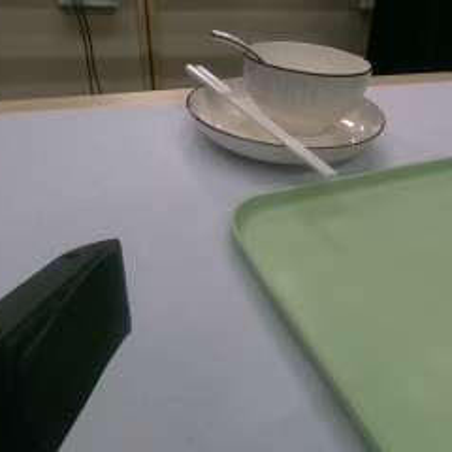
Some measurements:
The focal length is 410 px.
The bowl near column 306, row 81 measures 0.101 metres across.
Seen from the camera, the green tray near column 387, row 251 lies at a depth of 0.259 metres.
